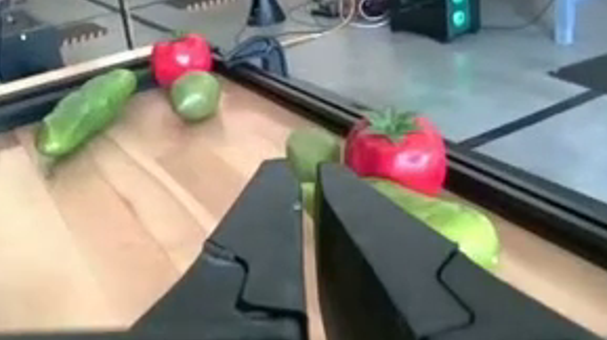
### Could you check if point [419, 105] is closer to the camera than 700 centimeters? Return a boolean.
true

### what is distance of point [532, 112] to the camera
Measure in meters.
Approximately 2.76 meters.

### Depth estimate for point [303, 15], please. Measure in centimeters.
Looks like 432 centimeters.

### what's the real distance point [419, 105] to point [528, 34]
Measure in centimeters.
I get 105 centimeters.

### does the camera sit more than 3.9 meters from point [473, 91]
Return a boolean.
false

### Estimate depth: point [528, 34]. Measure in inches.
Roughly 142 inches from the viewpoint.

